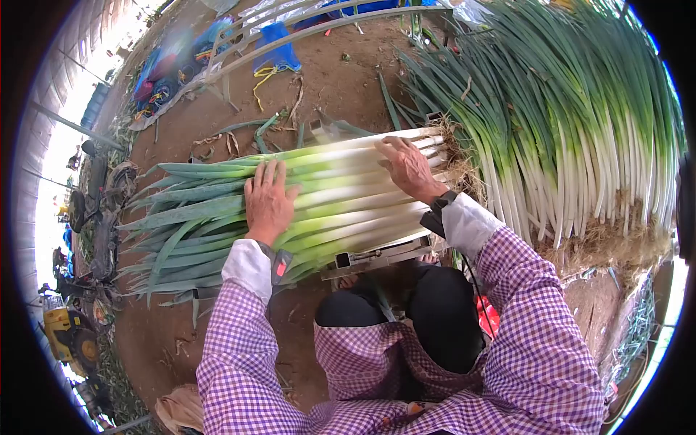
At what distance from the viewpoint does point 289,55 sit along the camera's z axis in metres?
0.982

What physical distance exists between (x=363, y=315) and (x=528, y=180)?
29.46 inches

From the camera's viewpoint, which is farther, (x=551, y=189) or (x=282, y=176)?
(x=551, y=189)

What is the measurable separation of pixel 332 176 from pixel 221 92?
913 millimetres

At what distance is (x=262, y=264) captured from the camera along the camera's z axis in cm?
32.2

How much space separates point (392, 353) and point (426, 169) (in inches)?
13.64

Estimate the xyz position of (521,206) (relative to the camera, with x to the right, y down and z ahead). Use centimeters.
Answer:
(59.0, -1.2, 62.9)

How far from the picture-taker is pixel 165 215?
374 millimetres

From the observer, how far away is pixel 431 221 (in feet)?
1.338

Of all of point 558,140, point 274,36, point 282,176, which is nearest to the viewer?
point 282,176

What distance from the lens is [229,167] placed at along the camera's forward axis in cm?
45.5

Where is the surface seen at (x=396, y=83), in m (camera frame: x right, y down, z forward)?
(0.202, -0.611, 0.944)

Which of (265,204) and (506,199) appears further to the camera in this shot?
(506,199)

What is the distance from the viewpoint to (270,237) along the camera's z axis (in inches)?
14.68

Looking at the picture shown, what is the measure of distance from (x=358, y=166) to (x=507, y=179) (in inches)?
21.12

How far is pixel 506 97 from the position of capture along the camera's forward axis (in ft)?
2.024

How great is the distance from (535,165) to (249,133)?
1273 mm

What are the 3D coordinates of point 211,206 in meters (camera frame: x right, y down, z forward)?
(-0.308, -0.006, 0.407)

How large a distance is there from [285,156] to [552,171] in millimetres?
845

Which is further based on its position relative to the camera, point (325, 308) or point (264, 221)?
point (264, 221)

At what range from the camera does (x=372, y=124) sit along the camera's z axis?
907 millimetres

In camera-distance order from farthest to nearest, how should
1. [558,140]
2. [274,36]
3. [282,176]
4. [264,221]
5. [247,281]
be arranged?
1. [274,36]
2. [558,140]
3. [282,176]
4. [264,221]
5. [247,281]

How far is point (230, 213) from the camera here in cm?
41.7
